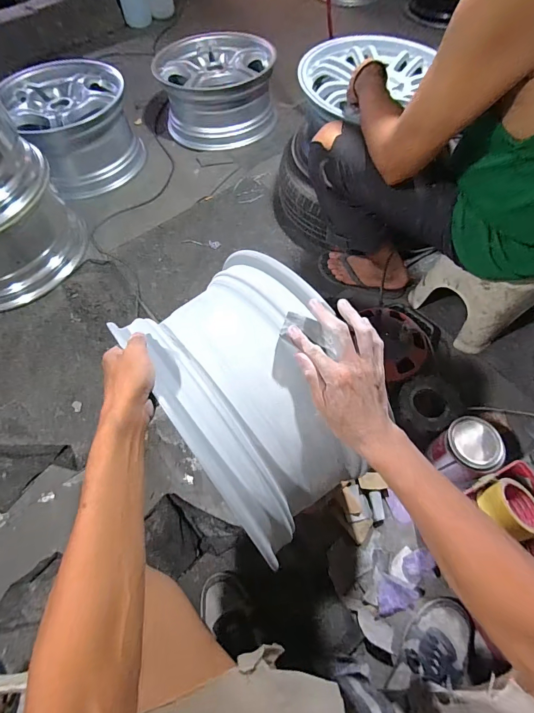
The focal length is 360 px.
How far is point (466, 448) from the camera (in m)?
0.666
